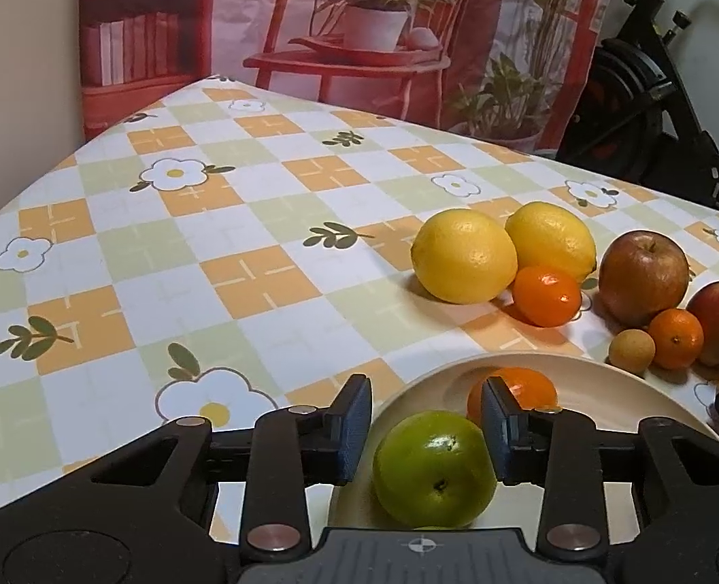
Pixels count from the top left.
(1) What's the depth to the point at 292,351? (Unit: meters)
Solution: About 0.257 m.
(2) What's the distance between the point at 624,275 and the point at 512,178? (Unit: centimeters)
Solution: About 20.7 cm.
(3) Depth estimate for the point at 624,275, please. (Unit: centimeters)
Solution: About 28.6 cm.
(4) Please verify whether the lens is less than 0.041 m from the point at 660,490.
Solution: No.
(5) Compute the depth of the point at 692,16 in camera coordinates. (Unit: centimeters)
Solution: About 117.7 cm.
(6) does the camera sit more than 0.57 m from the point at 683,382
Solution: No.
